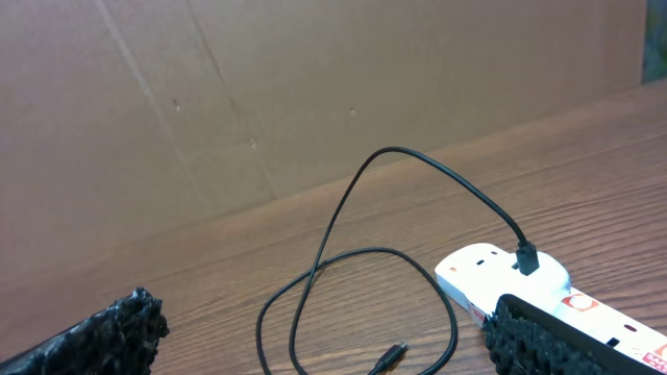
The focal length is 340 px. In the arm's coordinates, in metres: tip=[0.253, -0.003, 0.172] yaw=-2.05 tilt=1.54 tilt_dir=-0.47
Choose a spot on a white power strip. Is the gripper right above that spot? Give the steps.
White power strip: pixel (477, 274)
Where the gripper would land: below the picture
Error right in the picture ≈ 0.079 m
Error up in the picture ≈ 0.155 m
Picture right, in the arm's axes = (cos(yaw), sin(yaw)) = (cos(-2.05), sin(-2.05)) = (-0.461, -0.887)
Picture up, in the arm's axes = (-sin(yaw), cos(yaw)) = (0.887, -0.461)
Move = error right × picture right + error up × picture up = 0.079 × (-0.461, -0.887) + 0.155 × (0.887, -0.461) = (0.101, -0.142) m
Goal = tip + move = (0.253, -0.003) + (0.101, -0.142) = (0.354, -0.145) m
Length of the move = √(0.101² + (-0.142)²) = 0.174 m
Lined up (within 0.02 m)? 0.174 ≥ 0.02, so no
